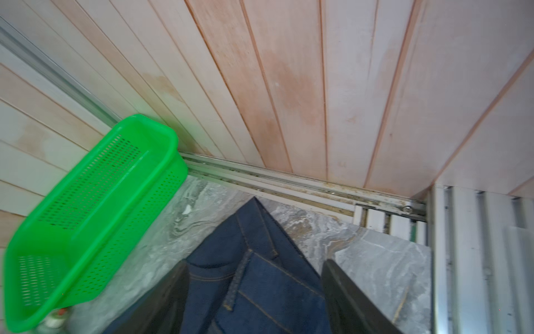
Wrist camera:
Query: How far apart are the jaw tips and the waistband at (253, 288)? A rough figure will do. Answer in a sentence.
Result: Right now, the waistband at (253, 288) is 8 inches from the gripper tips.
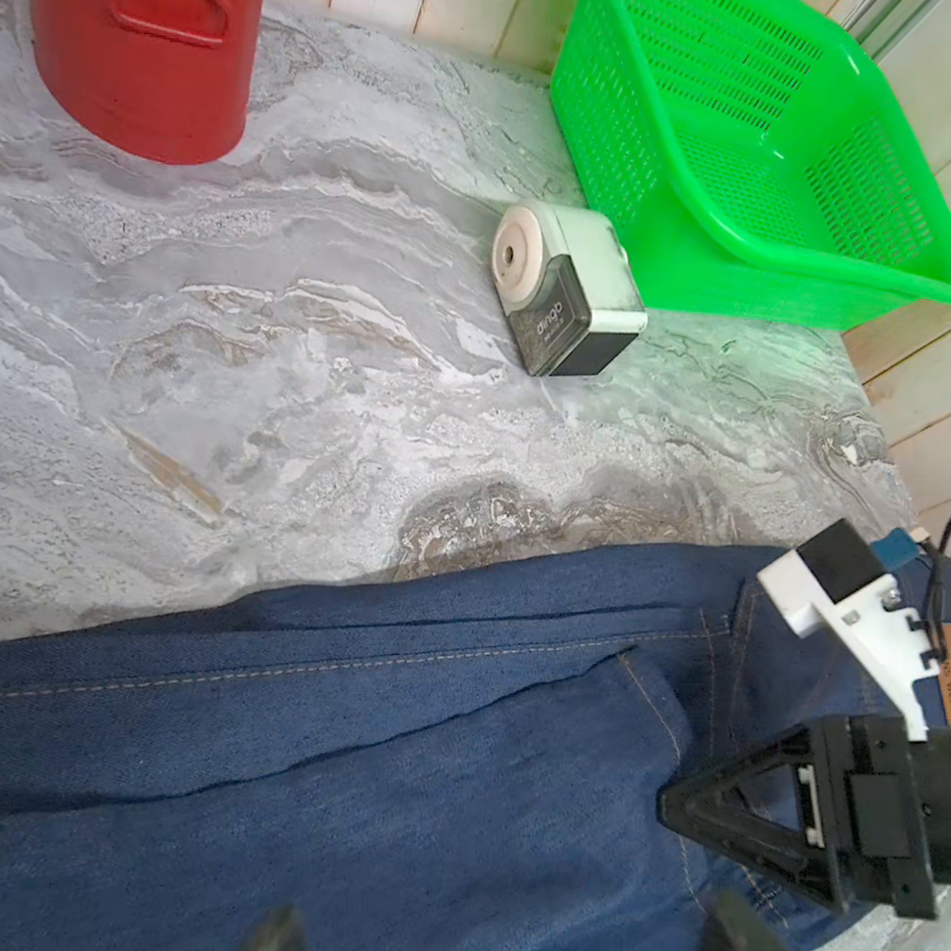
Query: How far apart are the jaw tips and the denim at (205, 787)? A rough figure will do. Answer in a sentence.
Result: Right now, the denim at (205, 787) is 7 inches from the gripper tips.
